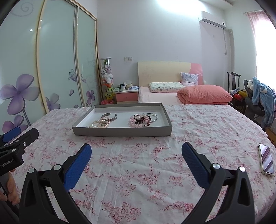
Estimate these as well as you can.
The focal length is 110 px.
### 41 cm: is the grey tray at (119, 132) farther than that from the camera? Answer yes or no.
no

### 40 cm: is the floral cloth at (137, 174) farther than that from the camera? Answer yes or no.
no

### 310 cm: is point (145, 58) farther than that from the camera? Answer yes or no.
no

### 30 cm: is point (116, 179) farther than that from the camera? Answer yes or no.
no

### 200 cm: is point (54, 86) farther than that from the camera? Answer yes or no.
no

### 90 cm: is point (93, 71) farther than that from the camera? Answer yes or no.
yes

